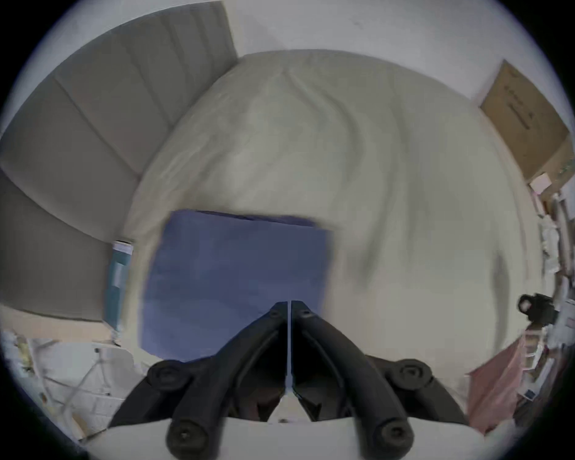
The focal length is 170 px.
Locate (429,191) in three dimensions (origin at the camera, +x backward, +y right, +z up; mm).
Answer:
(-240, 254, 70)

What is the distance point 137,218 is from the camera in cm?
25.4

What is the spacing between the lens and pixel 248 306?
0.639ft

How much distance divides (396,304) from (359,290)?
0.059m

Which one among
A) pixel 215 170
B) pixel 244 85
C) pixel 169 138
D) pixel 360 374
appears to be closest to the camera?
pixel 360 374

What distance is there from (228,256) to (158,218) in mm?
158

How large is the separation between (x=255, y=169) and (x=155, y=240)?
20.4 centimetres

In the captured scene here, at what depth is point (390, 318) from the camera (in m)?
0.180

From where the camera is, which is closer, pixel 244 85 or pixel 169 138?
pixel 169 138

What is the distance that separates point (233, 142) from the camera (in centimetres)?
29.4

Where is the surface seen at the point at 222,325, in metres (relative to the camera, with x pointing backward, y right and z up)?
(-0.186, -0.081, -0.119)

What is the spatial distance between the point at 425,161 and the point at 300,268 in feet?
1.069

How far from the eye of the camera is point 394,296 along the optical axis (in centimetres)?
18.9

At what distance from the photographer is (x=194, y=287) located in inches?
8.07

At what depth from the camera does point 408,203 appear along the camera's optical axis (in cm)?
23.3

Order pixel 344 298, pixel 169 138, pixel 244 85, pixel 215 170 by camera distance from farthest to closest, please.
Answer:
pixel 244 85 > pixel 169 138 > pixel 215 170 > pixel 344 298

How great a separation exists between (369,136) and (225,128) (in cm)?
29.3

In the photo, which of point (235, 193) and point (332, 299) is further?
point (235, 193)

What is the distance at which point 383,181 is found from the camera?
0.247 metres

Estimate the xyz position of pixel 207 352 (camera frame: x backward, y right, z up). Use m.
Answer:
(-0.172, -0.102, -0.157)

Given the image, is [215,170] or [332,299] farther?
[215,170]

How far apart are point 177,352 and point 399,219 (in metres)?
0.373

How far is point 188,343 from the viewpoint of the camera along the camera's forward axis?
6.93 inches
